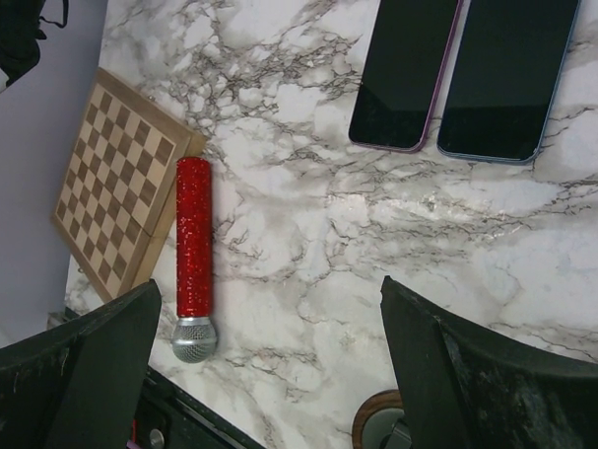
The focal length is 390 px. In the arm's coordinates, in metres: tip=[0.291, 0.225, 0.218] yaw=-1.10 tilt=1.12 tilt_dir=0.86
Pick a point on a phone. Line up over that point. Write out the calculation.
Phone: at (513, 46)
Where the gripper would land: (434, 286)
Error right in the image ~ 0.071 m
Error up in the image ~ 0.168 m
Image right, in the arm's axes = (cos(yaw), sin(yaw)) = (cos(-1.10), sin(-1.10)) = (0.454, -0.891)
Image up, in the arm's axes = (-sin(yaw), cos(yaw)) = (0.891, 0.454)
Move = error right * image right + error up * image up = 0.071 * (0.454, -0.891) + 0.168 * (0.891, 0.454) = (0.182, 0.013) m
Goal = tip + move = (0.291, 0.225) + (0.182, 0.013) = (0.473, 0.238) m
Distance to move = sqrt(0.182**2 + 0.013**2) = 0.182 m
Lined up before the move (within 0.02 m)? 0.182 >= 0.02, so no
